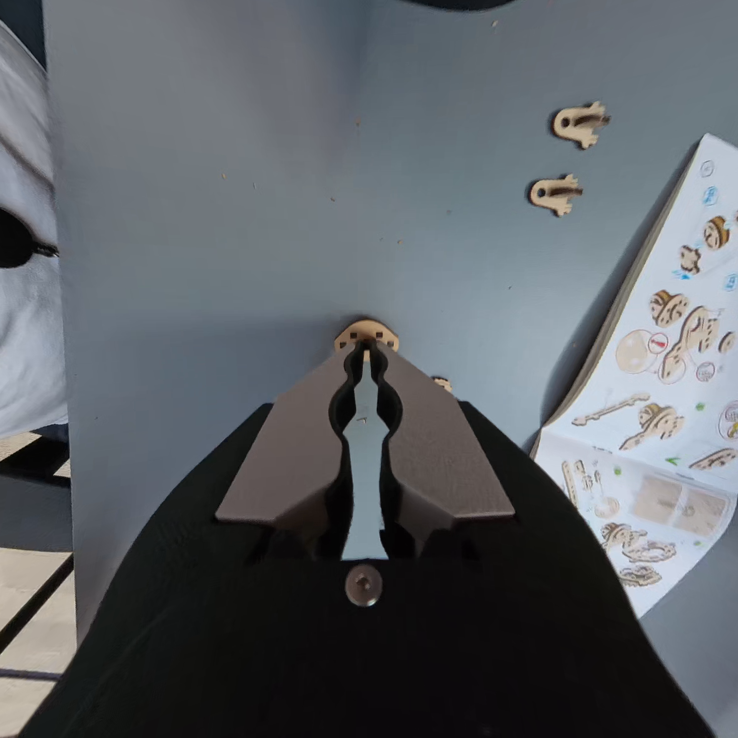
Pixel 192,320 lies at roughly 15.6 cm from the camera.
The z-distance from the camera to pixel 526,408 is 17.6 cm.
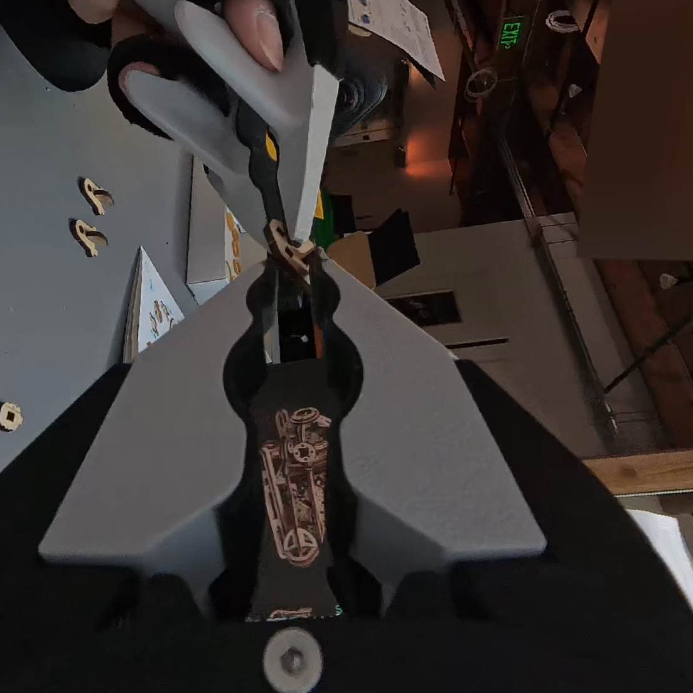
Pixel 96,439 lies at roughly 7.8 cm from the camera.
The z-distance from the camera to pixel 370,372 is 9.5 cm.
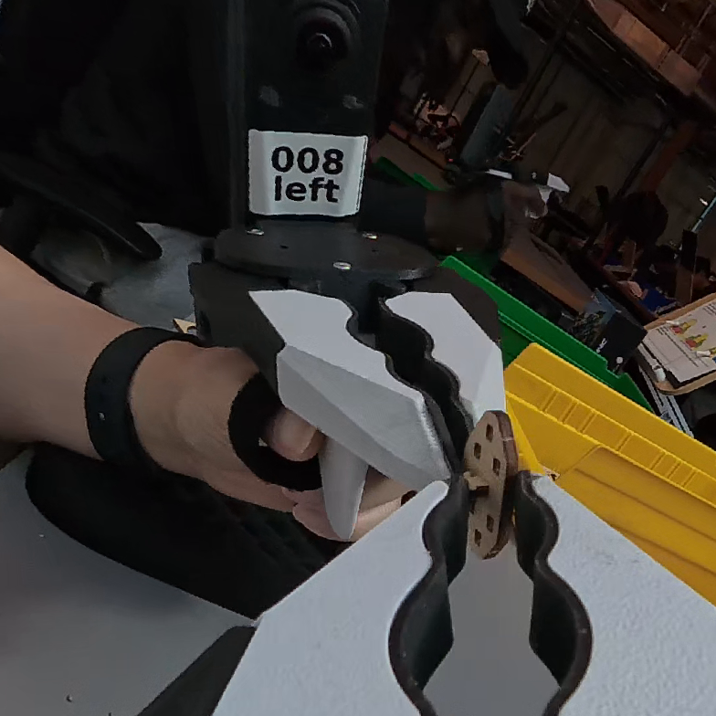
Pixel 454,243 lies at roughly 109.7 cm from the camera.
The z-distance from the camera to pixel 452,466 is 15.8 cm.
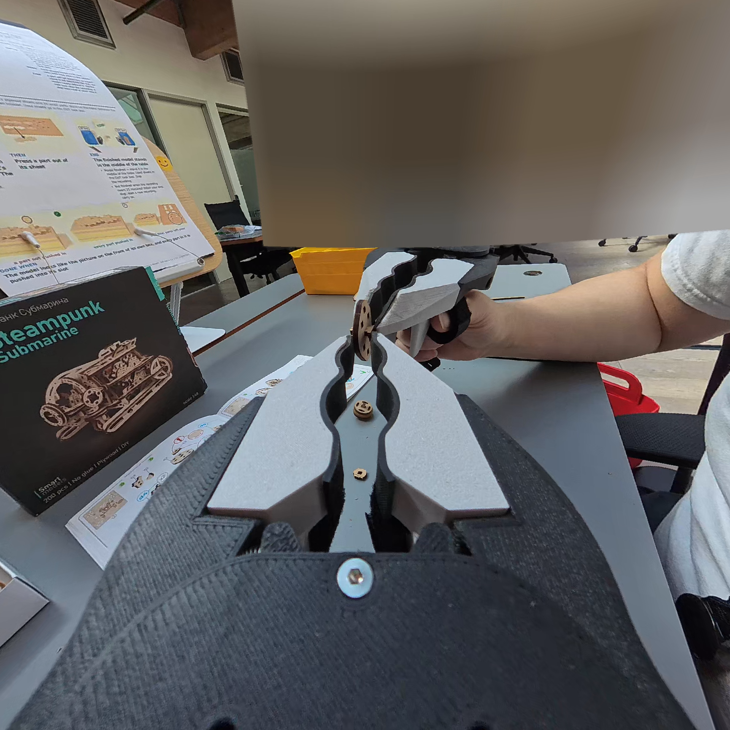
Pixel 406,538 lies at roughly 20.8 cm from the camera.
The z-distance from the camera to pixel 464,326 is 20.5 cm.
